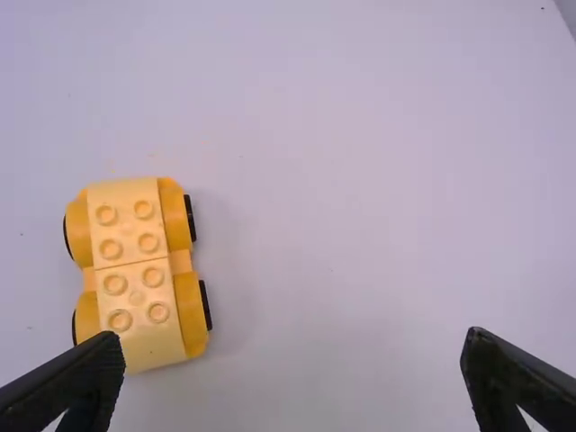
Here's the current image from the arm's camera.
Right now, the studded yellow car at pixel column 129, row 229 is 10.4 centimeters from the gripper tips.
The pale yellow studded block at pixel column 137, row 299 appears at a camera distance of 15.3 centimeters.
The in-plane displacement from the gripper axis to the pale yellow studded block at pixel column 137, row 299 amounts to 6.7 centimeters left and 2.5 centimeters down.
